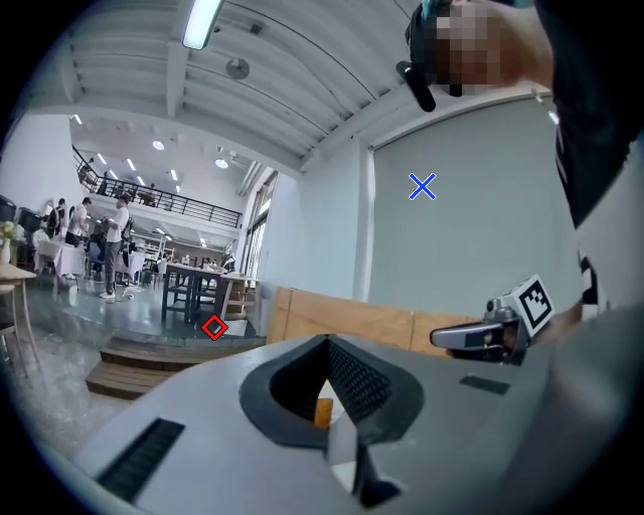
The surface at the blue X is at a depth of 0.99m.
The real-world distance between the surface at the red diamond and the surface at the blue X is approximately 2.86m.
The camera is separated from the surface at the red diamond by 1.74m.
